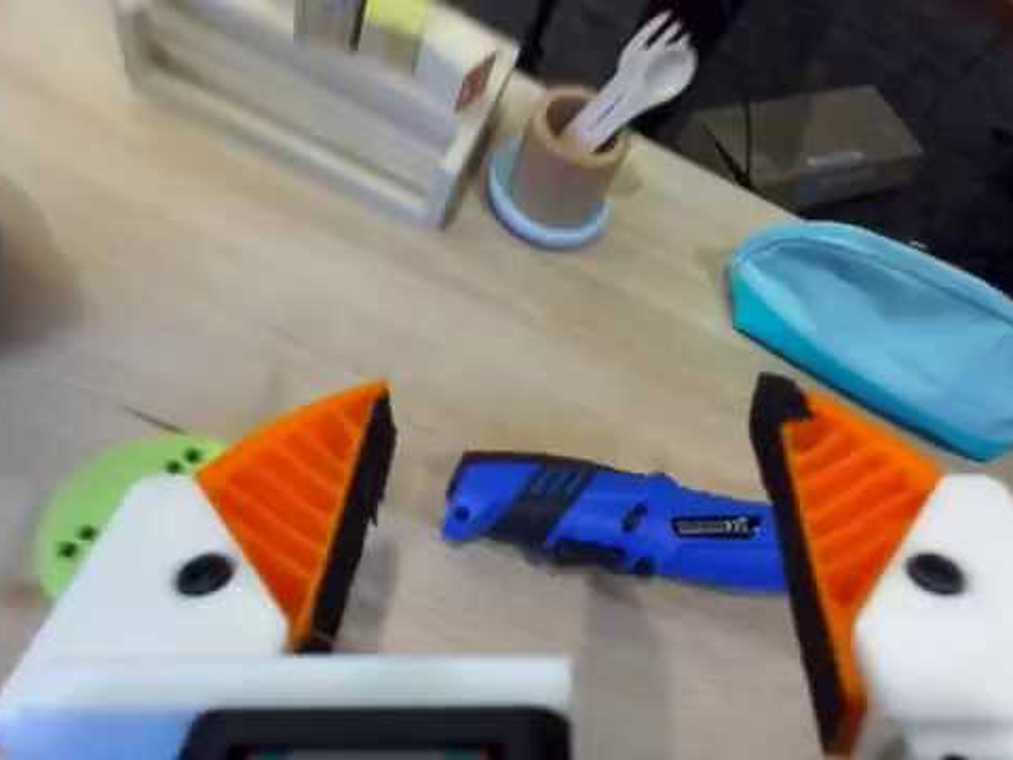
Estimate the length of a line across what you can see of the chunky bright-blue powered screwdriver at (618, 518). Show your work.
Actual span ≈ 4.7 cm
Edges: (611, 571), (625, 472)
Span in the image = sqrt((625 - 611)^2 + (571 - 472)^2) = 100 px
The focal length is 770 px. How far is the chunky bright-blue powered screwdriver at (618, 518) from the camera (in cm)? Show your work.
Depth = focal length * actual span / span in the image = 770 * 4.7 / 100 = 36.2 cm
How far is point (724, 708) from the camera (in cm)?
38.5
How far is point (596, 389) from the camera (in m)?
0.441
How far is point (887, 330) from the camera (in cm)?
46.8
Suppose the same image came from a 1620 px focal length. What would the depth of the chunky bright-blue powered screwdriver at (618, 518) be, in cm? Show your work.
Depth = focal length * actual span / span in the image = 1620 * 4.7 / 100 = 76.1 cm
